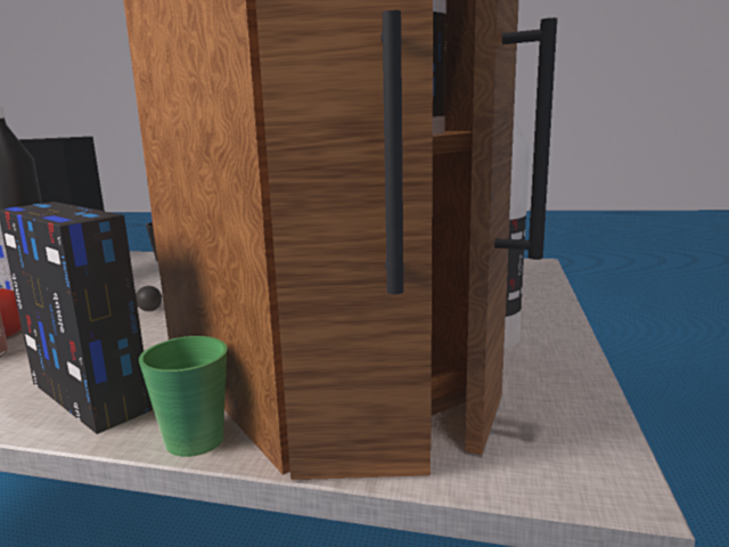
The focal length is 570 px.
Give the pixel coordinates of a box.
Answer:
(78, 309)

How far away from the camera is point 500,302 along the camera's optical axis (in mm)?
512

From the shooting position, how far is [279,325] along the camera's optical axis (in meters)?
0.41

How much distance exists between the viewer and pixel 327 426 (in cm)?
43.4

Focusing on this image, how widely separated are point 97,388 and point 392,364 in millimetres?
282

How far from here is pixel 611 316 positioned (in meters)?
2.59

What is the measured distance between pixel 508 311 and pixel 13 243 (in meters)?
0.54

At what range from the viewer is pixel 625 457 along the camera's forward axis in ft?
1.57

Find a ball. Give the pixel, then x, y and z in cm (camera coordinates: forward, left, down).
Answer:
(148, 299), at (82.2, 32.1, 3.8)

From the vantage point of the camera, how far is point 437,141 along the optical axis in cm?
47.6

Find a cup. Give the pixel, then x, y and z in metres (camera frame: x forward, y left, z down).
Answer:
(187, 392), at (0.455, 0.145, 0.098)

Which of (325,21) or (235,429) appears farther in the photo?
(235,429)

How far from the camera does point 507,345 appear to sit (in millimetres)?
689

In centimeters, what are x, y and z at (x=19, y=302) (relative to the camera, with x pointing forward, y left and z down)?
(57.9, 36.8, 3.1)

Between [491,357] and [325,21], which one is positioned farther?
[491,357]

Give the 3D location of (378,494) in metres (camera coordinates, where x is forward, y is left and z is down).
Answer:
(0.434, -0.010, 0.167)

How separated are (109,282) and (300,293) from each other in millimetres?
209

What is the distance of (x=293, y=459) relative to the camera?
0.44m

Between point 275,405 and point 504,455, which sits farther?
point 504,455

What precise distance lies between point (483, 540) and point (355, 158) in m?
0.29
